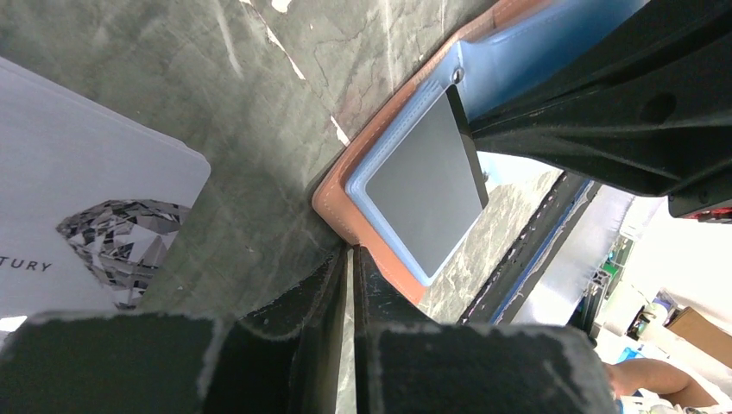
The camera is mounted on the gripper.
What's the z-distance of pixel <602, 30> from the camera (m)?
0.138 meters.
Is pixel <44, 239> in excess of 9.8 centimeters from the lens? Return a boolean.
False
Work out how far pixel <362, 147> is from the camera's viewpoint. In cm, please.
13.3 centimeters.
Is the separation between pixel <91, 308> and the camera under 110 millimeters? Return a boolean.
True
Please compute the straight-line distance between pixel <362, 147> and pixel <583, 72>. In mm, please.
78 millimeters.
